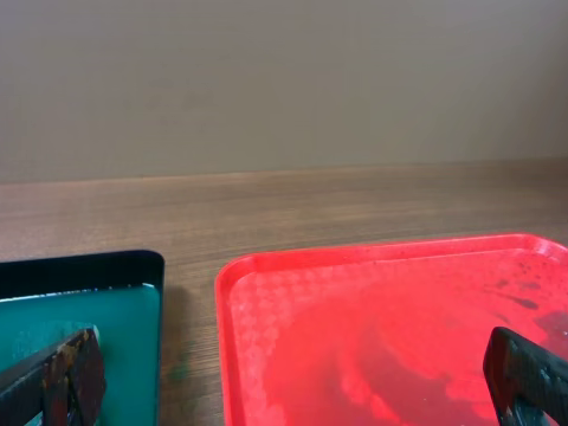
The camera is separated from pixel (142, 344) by 0.309 meters.
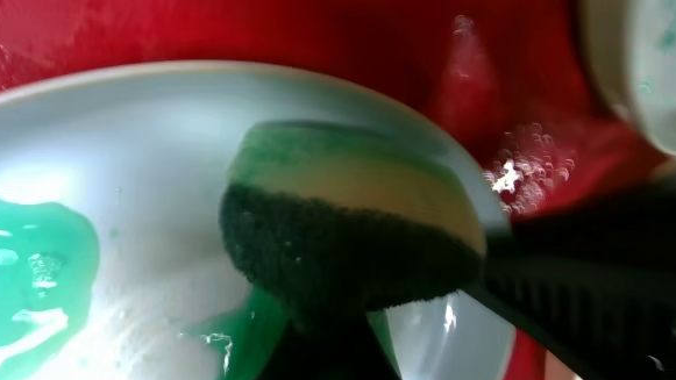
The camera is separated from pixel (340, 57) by 0.092 meters.
